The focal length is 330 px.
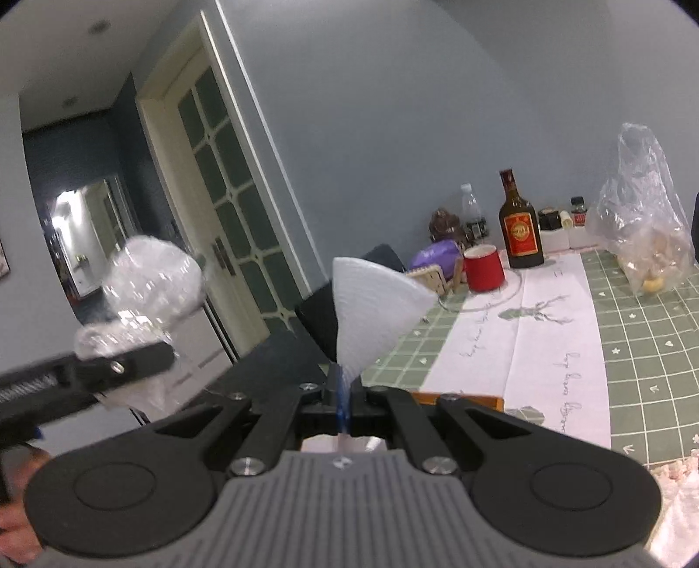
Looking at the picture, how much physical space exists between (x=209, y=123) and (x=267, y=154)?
580mm

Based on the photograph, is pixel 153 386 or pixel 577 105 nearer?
pixel 153 386

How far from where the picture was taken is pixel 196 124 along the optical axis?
1518 mm

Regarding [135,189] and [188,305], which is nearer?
[188,305]

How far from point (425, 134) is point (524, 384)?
0.778m

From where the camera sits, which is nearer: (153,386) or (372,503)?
(372,503)

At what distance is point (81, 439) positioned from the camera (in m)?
1.079

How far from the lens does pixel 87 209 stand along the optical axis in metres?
1.729

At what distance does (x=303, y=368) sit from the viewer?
0.607 metres

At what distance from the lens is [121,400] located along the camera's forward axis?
0.156 metres

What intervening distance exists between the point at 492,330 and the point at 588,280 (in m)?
0.267

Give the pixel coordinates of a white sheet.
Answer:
(371,313)

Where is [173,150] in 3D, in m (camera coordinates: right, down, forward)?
(-1.034, -0.860, 1.643)

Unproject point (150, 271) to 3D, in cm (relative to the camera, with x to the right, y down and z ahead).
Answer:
(-12.0, -1.4, 17.6)

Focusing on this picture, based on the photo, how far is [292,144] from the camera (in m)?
1.144

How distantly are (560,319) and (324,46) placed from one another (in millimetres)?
1078

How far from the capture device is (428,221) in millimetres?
1011

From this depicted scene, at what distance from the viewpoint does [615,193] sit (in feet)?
1.623
